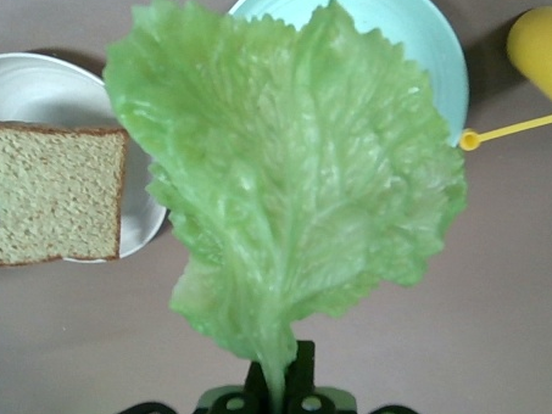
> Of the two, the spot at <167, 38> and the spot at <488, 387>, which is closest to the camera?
The spot at <167, 38> is in front.
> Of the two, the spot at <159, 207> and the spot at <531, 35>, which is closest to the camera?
The spot at <531, 35> is in front.
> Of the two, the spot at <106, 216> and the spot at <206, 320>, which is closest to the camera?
The spot at <206, 320> is in front.
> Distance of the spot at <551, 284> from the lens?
Roughly 43.3 cm from the viewpoint.
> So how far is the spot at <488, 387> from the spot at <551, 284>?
Straight line: 15.8 cm.
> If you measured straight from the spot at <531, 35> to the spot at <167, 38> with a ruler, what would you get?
25.9 cm
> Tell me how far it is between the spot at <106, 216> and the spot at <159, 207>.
Approximately 4.4 cm.
